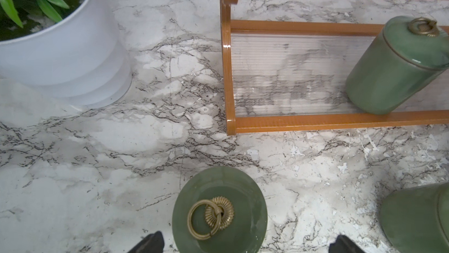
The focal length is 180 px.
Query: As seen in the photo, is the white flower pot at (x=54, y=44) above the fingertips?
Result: yes
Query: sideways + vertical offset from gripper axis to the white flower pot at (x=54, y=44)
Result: left: 15.9 cm / up: 8.5 cm
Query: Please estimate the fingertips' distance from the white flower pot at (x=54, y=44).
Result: about 20.9 cm
